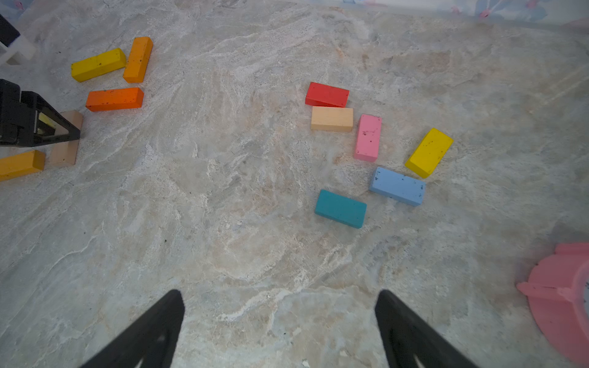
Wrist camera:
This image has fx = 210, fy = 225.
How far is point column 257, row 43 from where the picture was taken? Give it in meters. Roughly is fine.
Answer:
The distance between the lens and point column 257, row 43 is 0.37 meters.
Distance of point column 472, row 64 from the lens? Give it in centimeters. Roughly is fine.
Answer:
Point column 472, row 64 sits 33 centimeters from the camera.
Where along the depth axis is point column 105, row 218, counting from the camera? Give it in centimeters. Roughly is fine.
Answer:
From the viewpoint of this photo, point column 105, row 218 is 29 centimeters away.
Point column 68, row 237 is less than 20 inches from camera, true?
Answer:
Yes
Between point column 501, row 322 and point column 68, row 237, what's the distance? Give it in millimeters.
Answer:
A string stretched from point column 501, row 322 to point column 68, row 237 would measure 550 millimeters.
